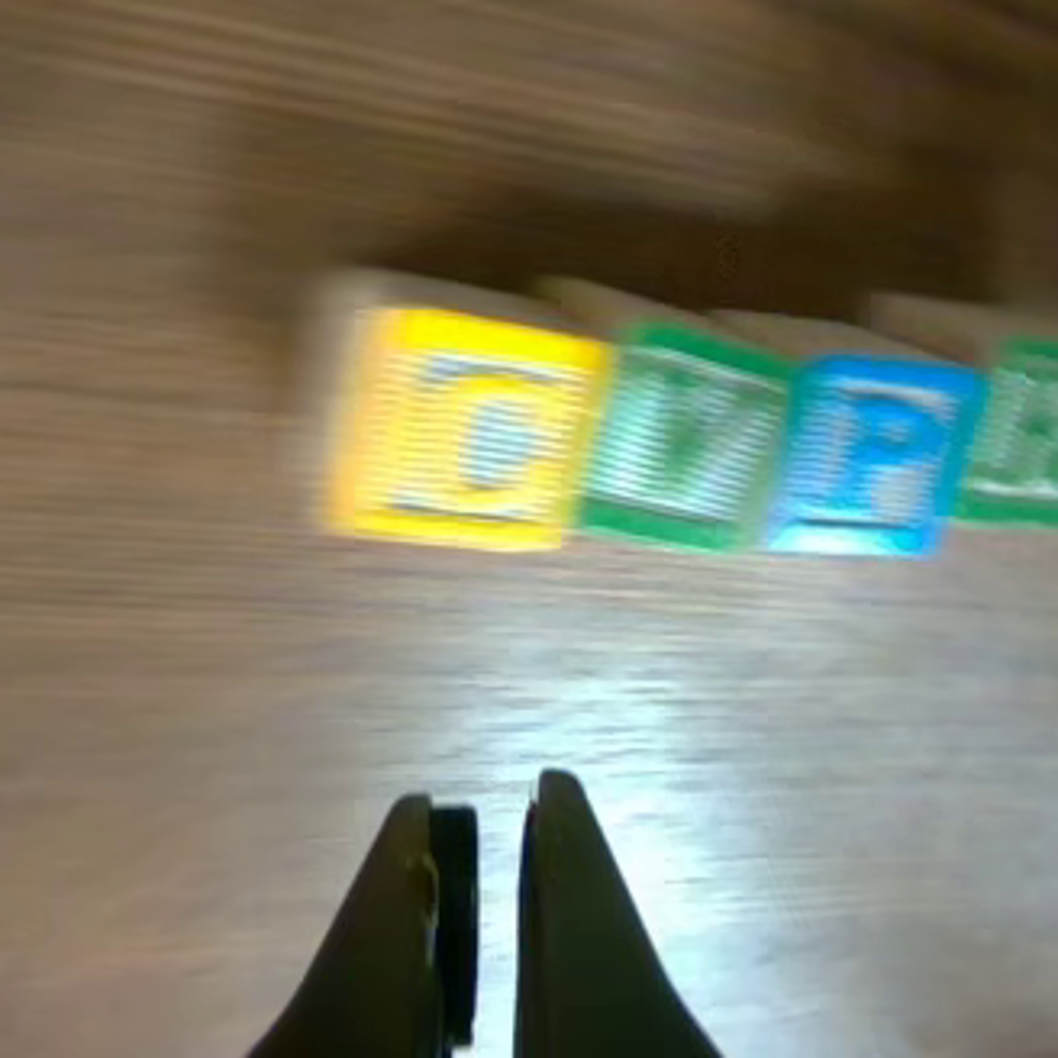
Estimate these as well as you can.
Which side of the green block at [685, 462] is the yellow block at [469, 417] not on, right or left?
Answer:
Right.
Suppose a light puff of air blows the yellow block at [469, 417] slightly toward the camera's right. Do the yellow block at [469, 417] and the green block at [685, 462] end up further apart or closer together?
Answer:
Closer together.
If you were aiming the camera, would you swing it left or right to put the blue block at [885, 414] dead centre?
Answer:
Right.
